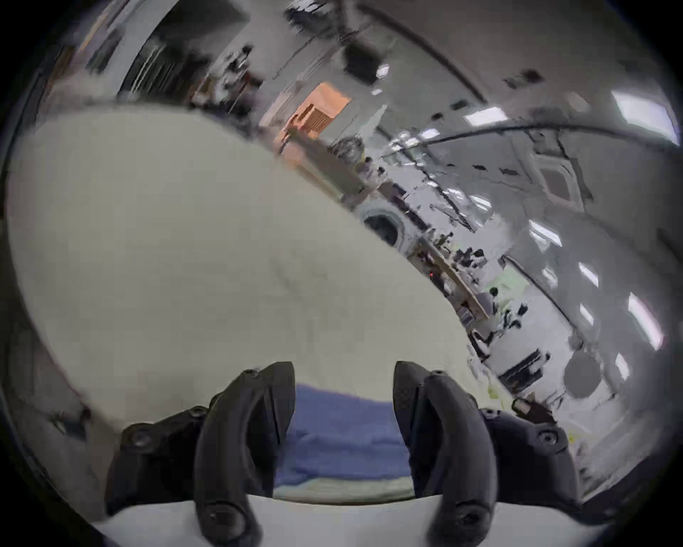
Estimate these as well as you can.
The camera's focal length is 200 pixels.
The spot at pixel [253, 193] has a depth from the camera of 45.8 centimeters.
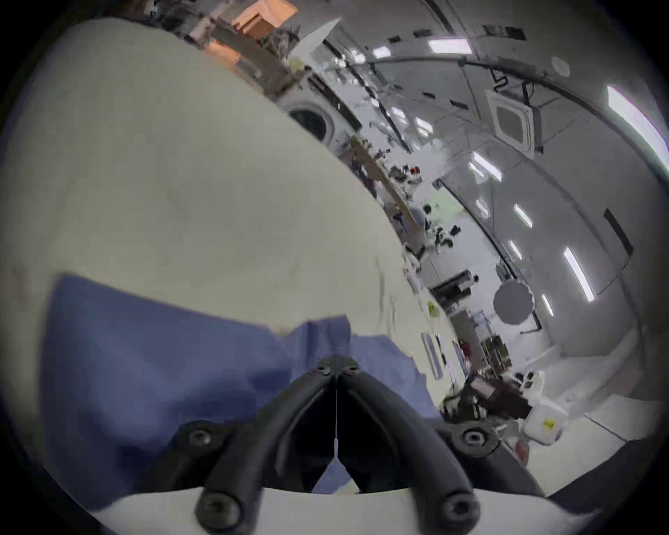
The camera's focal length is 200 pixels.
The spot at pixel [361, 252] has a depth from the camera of 45.4 centimeters.
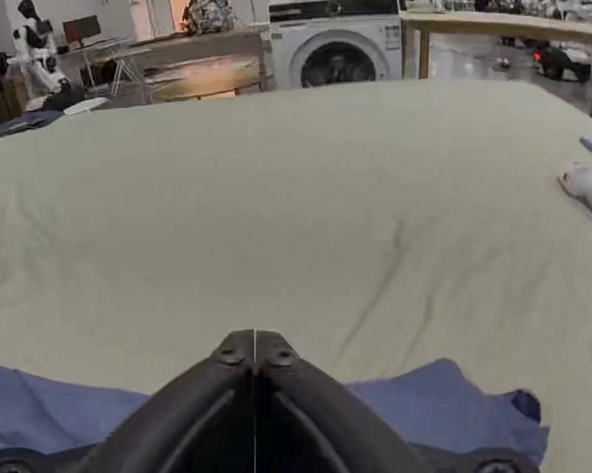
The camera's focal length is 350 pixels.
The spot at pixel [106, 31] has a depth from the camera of 499.5 centimeters.
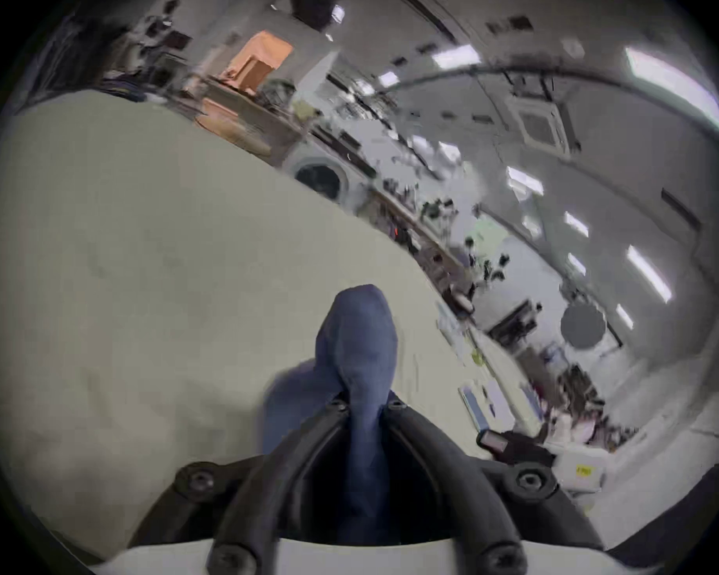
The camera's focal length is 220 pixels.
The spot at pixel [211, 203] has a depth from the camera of 42.8 centimeters.
